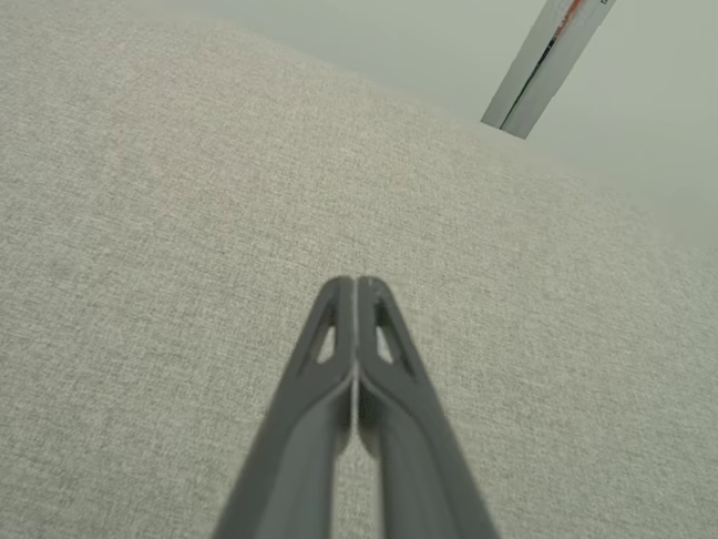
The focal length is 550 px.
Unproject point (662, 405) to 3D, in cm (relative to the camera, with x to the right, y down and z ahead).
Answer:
(14.7, 6.6, 26.3)

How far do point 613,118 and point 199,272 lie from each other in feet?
2.410

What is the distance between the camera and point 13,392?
16.2 centimetres

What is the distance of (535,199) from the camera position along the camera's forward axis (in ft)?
1.230

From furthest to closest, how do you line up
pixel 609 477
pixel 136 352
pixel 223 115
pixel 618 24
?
pixel 618 24
pixel 223 115
pixel 609 477
pixel 136 352

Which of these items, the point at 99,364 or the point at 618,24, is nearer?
the point at 99,364

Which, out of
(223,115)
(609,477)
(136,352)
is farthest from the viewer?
(223,115)

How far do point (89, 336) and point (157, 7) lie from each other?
1.069 ft

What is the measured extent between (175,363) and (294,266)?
7.1cm

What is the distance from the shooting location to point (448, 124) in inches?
16.97

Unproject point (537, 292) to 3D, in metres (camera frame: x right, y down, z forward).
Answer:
(0.096, 0.012, 0.290)

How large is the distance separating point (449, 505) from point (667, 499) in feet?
0.702

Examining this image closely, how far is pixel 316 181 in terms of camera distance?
0.959 ft

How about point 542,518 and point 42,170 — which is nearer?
point 542,518

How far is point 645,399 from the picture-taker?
0.856 feet

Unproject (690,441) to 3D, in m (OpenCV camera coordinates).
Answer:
(0.155, 0.080, 0.253)

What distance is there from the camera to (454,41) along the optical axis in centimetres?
72.7

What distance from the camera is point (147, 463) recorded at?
164mm

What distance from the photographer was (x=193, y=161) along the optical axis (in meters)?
0.266

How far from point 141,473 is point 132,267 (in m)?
0.082

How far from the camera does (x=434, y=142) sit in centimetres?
38.9

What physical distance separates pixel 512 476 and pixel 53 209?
0.211 m
